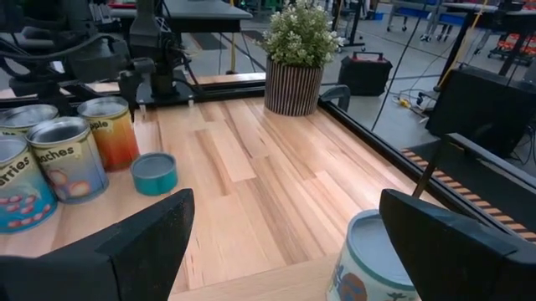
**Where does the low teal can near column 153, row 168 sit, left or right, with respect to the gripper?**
Left

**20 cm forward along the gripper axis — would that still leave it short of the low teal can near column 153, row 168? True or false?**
True

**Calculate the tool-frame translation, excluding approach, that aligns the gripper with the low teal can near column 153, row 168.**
18.0 cm left; 10.9 cm down

